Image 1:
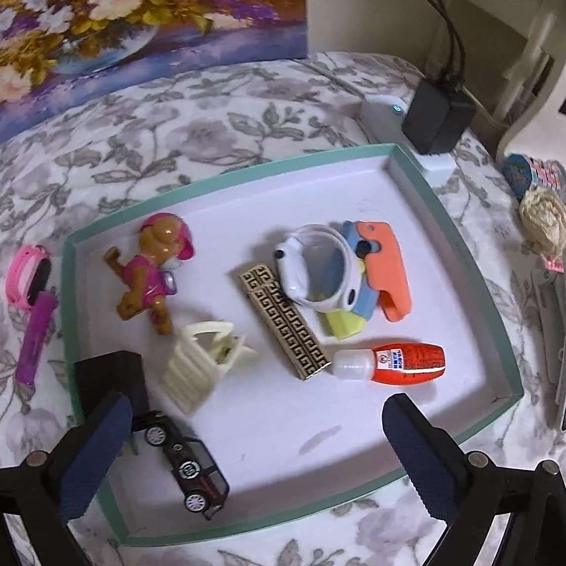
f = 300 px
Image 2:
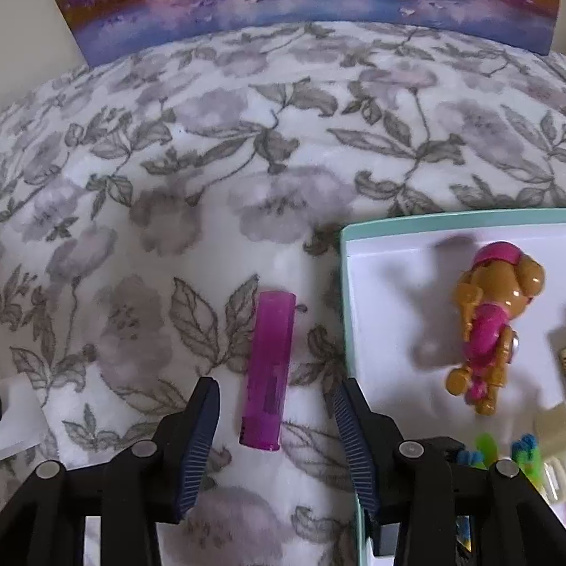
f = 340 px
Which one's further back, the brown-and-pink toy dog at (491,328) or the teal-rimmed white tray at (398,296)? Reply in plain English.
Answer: the teal-rimmed white tray
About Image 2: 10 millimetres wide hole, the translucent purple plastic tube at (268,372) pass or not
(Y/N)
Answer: N
